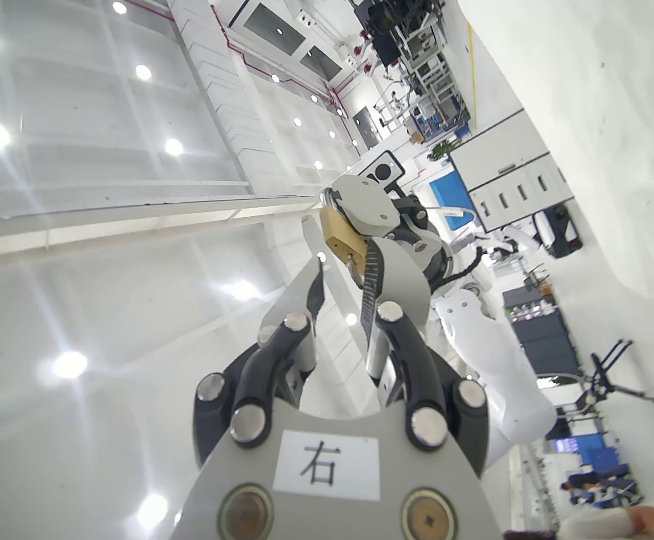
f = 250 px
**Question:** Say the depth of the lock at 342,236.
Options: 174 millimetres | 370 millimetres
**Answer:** 174 millimetres

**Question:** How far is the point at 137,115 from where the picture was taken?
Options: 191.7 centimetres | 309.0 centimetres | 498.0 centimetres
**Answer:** 309.0 centimetres

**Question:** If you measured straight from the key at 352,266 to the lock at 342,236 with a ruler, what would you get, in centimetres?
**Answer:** 2.3 centimetres.

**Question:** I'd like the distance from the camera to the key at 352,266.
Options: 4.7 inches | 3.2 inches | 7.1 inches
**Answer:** 7.1 inches

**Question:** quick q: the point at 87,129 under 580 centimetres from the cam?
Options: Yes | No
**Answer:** Yes

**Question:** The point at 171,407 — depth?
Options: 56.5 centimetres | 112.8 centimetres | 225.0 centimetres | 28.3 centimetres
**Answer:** 225.0 centimetres

